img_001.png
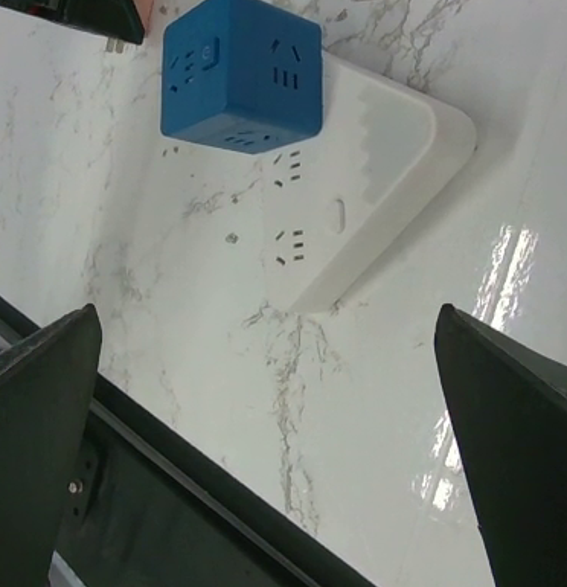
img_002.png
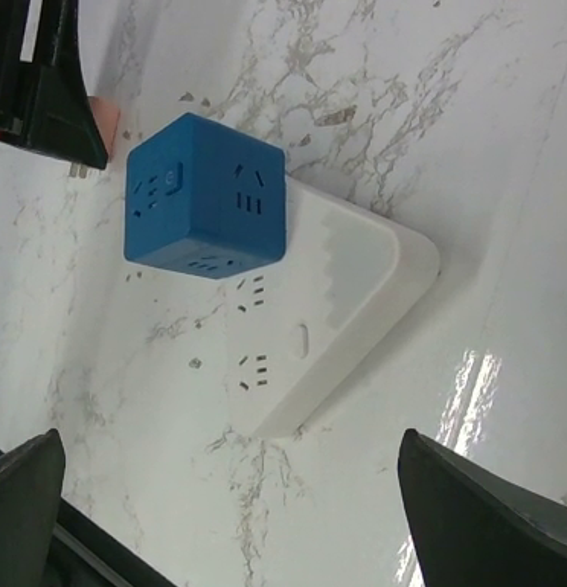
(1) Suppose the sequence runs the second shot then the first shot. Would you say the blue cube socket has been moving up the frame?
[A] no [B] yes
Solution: [B]
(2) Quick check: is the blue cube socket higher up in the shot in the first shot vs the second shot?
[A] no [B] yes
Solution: [B]
